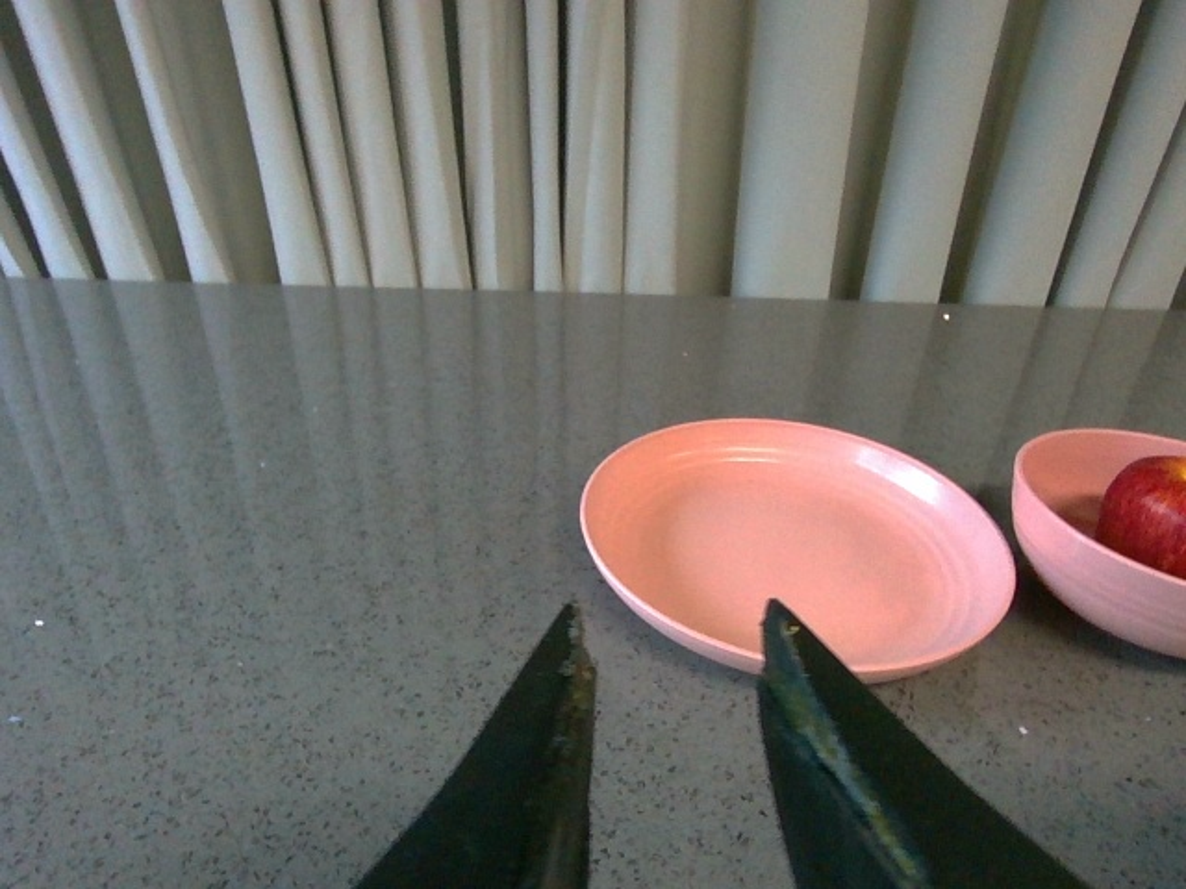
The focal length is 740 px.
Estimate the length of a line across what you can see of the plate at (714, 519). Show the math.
Actual size ≈ 18.6 cm
Edge pixels: (582, 531), (1012, 565)
Size in the image = sqrt((1012 - 582)^2 + (565 - 531)^2) = 431 px
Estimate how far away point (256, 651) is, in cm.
29.9
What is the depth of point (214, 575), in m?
0.340
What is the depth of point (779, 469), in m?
0.420
